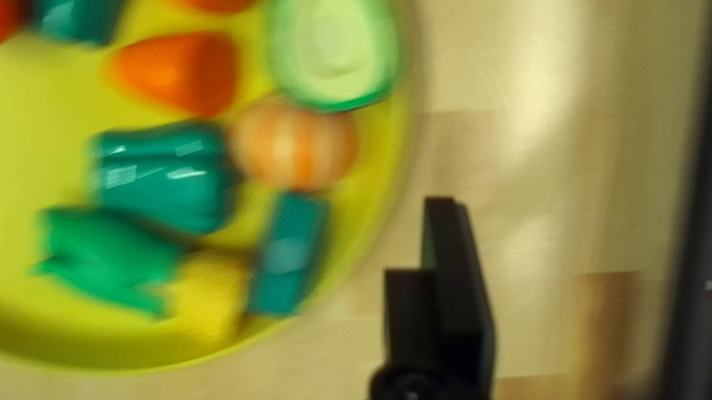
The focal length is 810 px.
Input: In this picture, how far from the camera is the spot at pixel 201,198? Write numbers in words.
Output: thirteen inches
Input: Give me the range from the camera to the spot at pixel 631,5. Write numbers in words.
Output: fourteen inches
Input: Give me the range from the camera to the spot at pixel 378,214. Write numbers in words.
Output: thirteen inches
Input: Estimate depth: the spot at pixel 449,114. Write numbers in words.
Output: fourteen inches
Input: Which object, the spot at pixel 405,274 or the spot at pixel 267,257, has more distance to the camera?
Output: the spot at pixel 267,257
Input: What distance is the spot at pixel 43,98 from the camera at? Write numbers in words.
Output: thirteen inches
